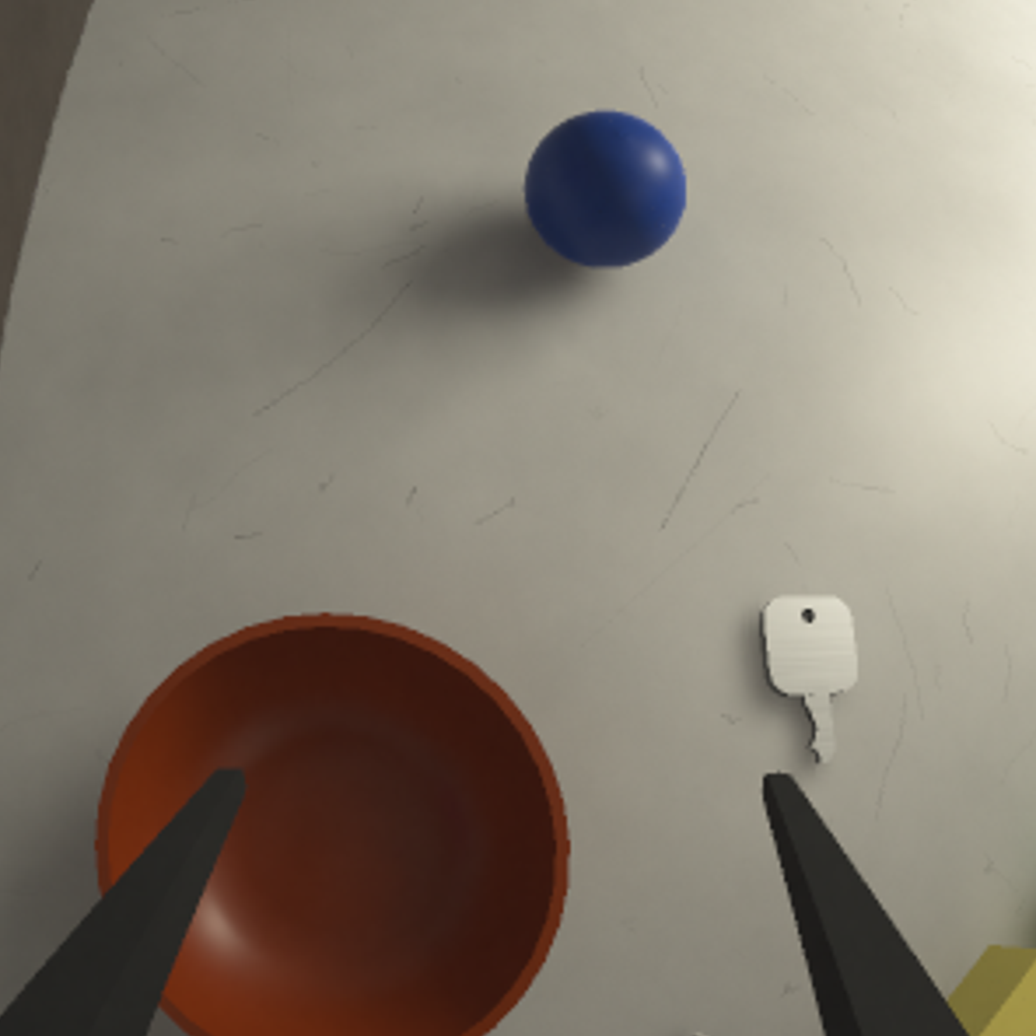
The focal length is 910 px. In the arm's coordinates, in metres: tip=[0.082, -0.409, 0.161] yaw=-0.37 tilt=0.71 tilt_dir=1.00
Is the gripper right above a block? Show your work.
Block: pixel (1027, 1027)
Where the gripper would land if lowered straight down: (468, 805)
Gap right in the image ≈ 0.144 m
Gap up in the image ≈ -0.064 m
Image right, in the arm's axes = (cos(yaw), sin(yaw)) = (cos(-0.37), sin(-0.37)) = (0.932, -0.362)
Image up, in the arm's axes = (-sin(yaw), cos(yaw)) = (0.362, 0.932)
Move = gap right · image right + gap up · image up = 0.144 · (0.932, -0.362) + (-0.064) · (0.362, 0.932) = (0.111, -0.112) m
Target = tip + move = (0.082, -0.409) + (0.111, -0.112) = (0.193, -0.521) m
Distance to move = √(0.111² + (-0.112)²) = 0.158 m
Lined up (within 0.02 m)? 0.158 ≥ 0.02, so no
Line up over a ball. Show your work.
Ball: pixel (603, 190)
Where the gripper would land if lowered straight down: (468, 805)
Gap right in the image ≈ 0.027 m
Gap up in the image ≈ 0.156 m
Image right, in the arm's axes = (cos(yaw), sin(yaw)) = (cos(-0.37), sin(-0.37)) = (0.932, -0.362)
Image up, in the arm's axes = (-sin(yaw), cos(yaw)) = (0.362, 0.932)
Move = gap right · image right + gap up · image up = 0.027 · (0.932, -0.362) + 0.156 · (0.362, 0.932) = (0.082, 0.136) m
Target = tip + move = (0.082, -0.409) + (0.082, 0.136) = (0.164, -0.273) m
Distance to move = √(0.082² + 0.136²) = 0.159 m
Already lined up (within 0.02 m)? 0.159 ≥ 0.02, so no
